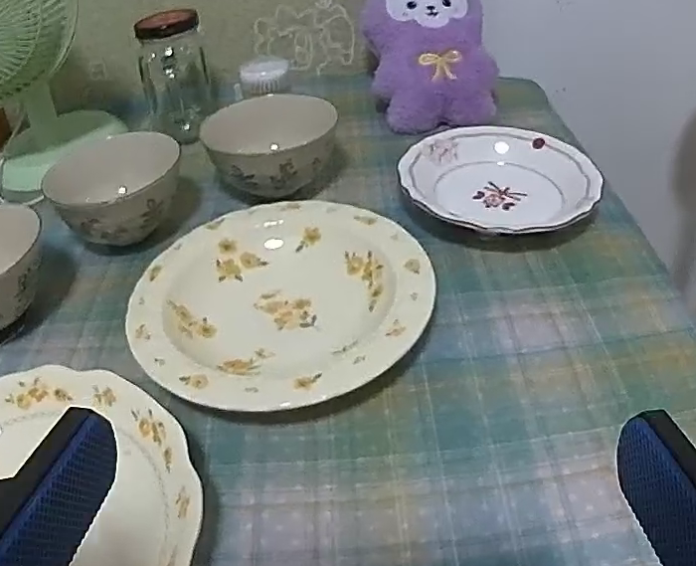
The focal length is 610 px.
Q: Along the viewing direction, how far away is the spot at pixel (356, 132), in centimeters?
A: 64 cm
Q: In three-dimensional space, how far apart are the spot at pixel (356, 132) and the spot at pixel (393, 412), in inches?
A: 15 in
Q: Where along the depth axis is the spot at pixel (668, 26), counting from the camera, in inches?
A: 28 in
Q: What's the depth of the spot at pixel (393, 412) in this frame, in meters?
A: 0.36 m
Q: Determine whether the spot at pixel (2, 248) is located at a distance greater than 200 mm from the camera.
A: Yes
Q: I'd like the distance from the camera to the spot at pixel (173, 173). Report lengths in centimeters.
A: 47 cm
